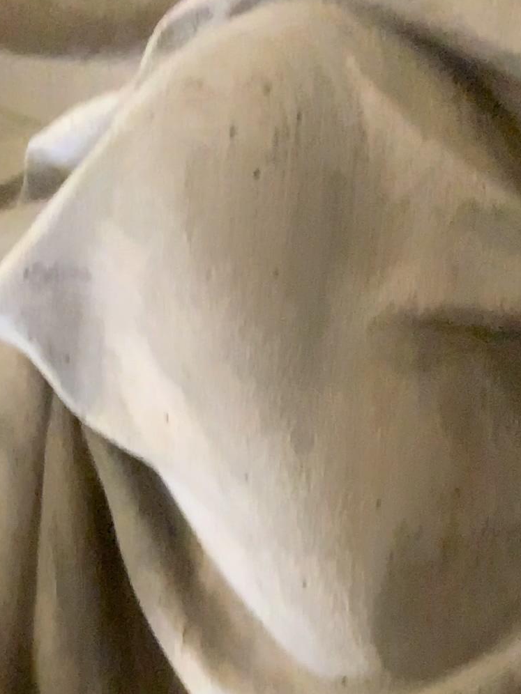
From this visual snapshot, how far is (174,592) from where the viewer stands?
109 centimetres

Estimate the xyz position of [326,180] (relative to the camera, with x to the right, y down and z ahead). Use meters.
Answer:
(0.05, -0.14, 0.92)

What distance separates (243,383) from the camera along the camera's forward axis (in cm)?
90

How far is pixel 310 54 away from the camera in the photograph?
95 centimetres

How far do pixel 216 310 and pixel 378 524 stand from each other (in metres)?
0.22

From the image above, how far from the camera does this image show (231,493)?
3.06 ft

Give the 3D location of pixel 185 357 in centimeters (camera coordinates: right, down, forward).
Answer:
(-6, 1, 92)

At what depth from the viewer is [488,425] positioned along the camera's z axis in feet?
3.25

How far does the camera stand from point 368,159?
93cm

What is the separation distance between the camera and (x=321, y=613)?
36.6 inches

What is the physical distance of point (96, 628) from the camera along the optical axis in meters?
1.17

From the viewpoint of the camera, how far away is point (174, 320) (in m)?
0.91

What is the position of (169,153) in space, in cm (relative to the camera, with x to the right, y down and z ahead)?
(-7, -15, 89)
